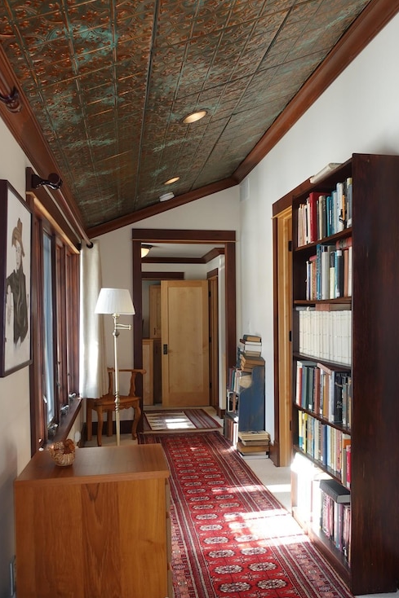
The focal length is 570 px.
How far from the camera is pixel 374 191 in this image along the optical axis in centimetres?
265

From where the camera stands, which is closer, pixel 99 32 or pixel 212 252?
pixel 99 32

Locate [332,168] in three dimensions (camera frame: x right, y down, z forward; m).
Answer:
(0.67, -0.66, 2.87)

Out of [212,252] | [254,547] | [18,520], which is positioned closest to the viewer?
[18,520]

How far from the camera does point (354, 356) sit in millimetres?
2627

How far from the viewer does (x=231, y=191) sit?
21.9 feet

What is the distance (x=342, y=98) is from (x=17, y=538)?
2.92 metres

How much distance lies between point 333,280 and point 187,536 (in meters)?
1.76

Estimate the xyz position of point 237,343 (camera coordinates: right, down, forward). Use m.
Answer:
(0.45, 0.53, 6.68)

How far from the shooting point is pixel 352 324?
8.68 ft

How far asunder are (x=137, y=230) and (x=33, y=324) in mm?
3862

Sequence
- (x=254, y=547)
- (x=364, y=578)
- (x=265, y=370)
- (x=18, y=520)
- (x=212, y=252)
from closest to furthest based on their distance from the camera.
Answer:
(x=18, y=520), (x=364, y=578), (x=254, y=547), (x=265, y=370), (x=212, y=252)

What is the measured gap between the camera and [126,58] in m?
2.48

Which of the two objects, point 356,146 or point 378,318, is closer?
point 378,318

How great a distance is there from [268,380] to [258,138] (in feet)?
7.31

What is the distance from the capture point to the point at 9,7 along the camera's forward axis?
178 cm

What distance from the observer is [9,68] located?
211cm

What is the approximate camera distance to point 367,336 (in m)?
2.63

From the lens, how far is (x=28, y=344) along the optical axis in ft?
8.54

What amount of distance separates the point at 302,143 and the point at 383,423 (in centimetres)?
234

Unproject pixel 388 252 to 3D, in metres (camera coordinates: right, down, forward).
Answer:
(0.90, -0.22, 2.66)

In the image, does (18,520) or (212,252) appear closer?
(18,520)

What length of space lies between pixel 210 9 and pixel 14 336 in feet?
5.09
